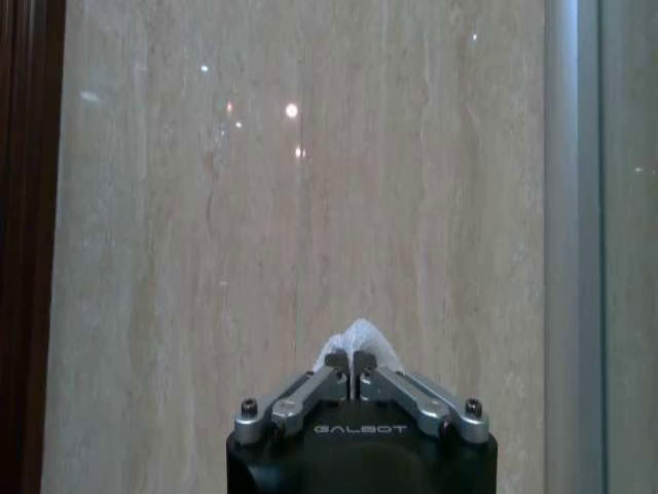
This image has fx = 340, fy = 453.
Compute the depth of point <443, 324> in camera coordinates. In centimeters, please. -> 34.0 centimeters
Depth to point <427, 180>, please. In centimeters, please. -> 34.8 centimeters
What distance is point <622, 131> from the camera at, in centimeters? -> 32.2 centimeters
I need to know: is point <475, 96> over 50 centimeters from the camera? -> no
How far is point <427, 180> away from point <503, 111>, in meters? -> 0.102 meters
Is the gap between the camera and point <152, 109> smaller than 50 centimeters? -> yes
